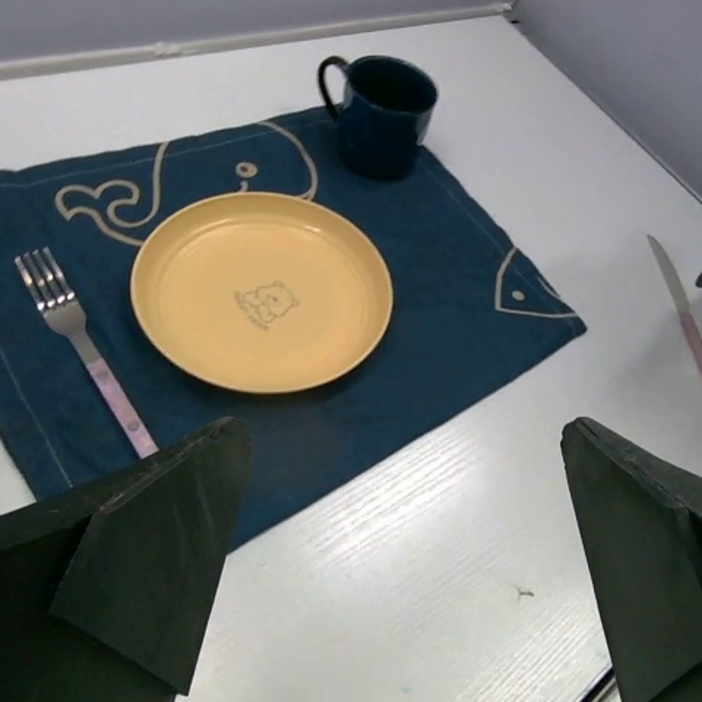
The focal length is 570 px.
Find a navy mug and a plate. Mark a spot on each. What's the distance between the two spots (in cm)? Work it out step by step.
Navy mug: pixel (389, 95), depth ≈ 57.5 cm
Plate: pixel (263, 291), depth ≈ 46.9 cm
Difference across the image ≈ 23.1 cm
Depth difference = 57.5 - 46.9 = 10.6 cm
Distance = √(difference across the image² + depth difference²) = √(23.1² + 10.6²) = 25.4 cm
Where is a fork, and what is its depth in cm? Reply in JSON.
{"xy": [46, 281], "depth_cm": 42.4}
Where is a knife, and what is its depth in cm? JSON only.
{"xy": [673, 281], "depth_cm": 63.1}
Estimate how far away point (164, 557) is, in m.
0.101
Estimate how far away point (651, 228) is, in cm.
67.2
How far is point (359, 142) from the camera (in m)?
0.550
